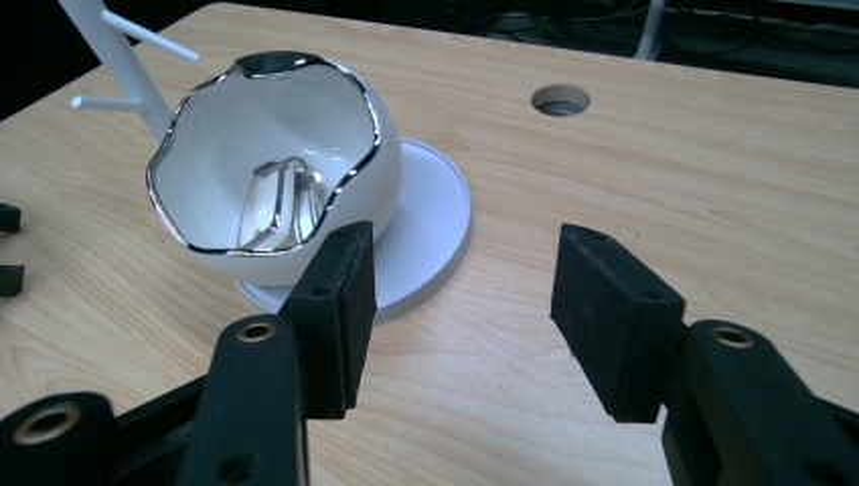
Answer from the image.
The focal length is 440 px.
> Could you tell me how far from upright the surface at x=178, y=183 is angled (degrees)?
12 degrees
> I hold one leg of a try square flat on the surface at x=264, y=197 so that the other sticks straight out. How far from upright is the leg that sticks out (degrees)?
20 degrees
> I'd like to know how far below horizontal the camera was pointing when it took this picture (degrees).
50 degrees
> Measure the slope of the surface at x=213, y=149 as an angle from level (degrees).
89 degrees
